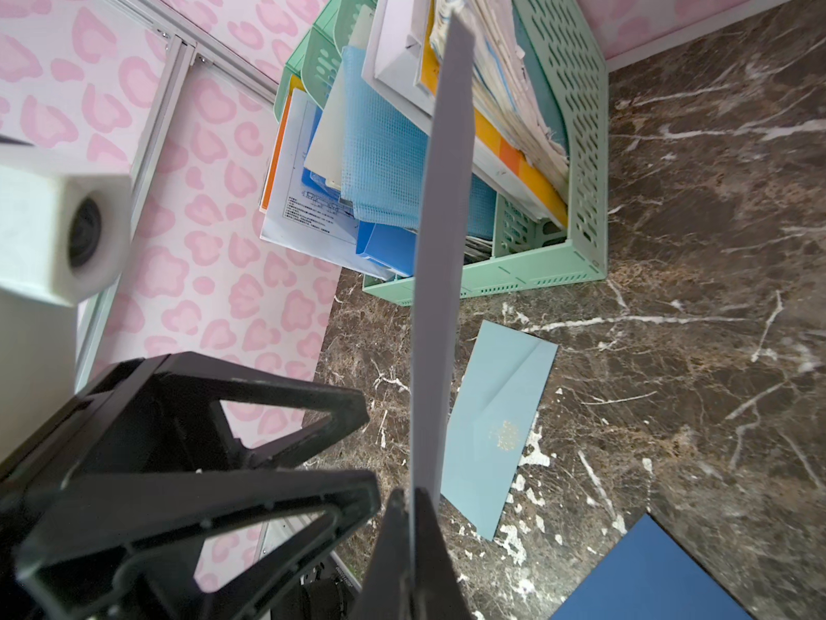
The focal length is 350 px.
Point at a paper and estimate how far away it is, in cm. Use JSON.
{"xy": [511, 360], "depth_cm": 42.8}
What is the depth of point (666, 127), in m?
0.361
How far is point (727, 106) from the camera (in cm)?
32.5
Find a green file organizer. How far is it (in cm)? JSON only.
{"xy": [542, 257], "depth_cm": 34.1}
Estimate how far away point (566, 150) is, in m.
0.335
